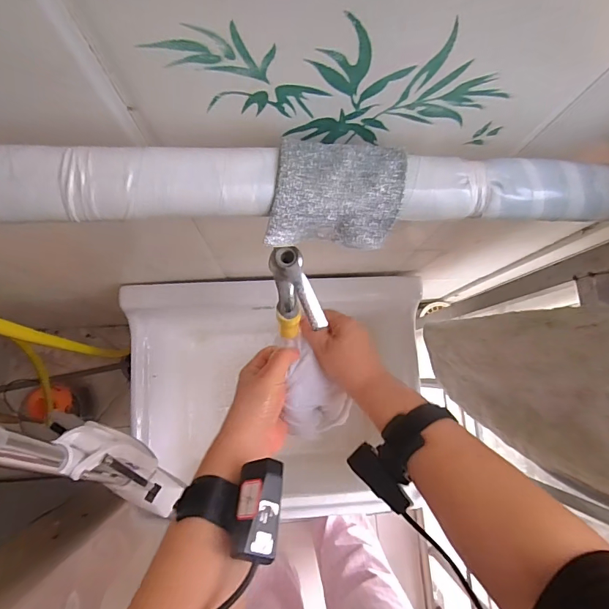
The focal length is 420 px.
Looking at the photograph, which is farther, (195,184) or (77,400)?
(77,400)

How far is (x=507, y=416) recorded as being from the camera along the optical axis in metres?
0.582

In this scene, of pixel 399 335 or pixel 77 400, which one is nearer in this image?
pixel 399 335

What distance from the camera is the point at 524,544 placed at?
0.961 ft

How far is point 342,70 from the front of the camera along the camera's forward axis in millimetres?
247

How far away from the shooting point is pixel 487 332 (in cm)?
59.4

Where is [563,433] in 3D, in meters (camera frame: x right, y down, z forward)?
(0.291, 0.145, 0.475)

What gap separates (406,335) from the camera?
796 millimetres

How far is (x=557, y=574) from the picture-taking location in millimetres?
273

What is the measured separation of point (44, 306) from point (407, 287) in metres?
0.932

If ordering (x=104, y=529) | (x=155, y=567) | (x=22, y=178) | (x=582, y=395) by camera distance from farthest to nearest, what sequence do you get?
(x=104, y=529) > (x=582, y=395) > (x=155, y=567) > (x=22, y=178)

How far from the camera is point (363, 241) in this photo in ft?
1.017

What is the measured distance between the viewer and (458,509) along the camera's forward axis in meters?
0.338

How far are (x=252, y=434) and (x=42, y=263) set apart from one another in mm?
897

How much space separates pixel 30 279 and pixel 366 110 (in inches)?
40.78

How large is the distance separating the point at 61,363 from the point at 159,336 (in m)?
0.600

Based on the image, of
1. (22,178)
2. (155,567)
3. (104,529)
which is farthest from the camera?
(104,529)

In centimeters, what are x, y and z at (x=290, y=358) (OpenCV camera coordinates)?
(-1.5, 5.6, 44.1)

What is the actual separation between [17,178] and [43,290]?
0.979 meters

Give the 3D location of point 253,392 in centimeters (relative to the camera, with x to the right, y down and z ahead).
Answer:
(-5.0, 8.7, 41.5)

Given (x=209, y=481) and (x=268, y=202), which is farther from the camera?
(x=209, y=481)

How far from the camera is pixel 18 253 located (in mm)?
978

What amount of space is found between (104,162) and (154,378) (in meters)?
0.620
